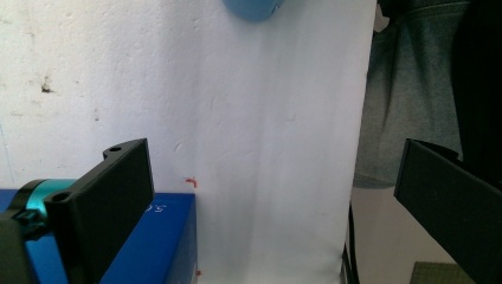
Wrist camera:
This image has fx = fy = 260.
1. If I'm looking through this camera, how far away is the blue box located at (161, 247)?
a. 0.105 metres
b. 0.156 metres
b.
